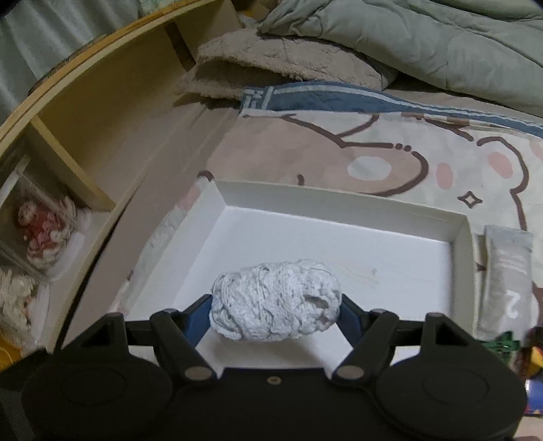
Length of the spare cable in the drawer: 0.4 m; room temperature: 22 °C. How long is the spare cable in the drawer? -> The spare cable is 0.4 m long.
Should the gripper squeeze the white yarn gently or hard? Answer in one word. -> Gently
What depth would a depth sensor at the camera report for the spot at (267,247)? Roughly is fine. -> 0.31 m.
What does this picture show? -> A black gripper holds a bundle of white yarn over a shallow white box, with patterned fabric and bedding behind it and a wooden shelf on the left.
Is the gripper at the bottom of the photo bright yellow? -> No, the gripper is black.
